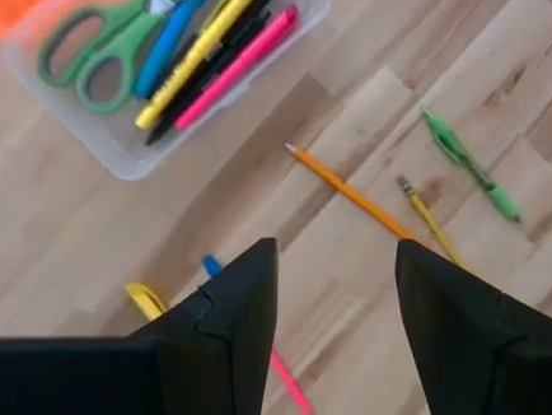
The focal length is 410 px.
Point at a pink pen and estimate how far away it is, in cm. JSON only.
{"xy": [275, 32], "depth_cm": 32.3}
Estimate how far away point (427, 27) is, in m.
0.349
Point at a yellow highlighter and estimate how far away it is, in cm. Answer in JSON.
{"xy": [235, 0], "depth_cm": 31.1}
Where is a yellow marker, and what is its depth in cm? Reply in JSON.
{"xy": [140, 293], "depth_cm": 34.1}
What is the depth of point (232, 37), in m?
0.321
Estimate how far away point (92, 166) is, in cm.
33.1
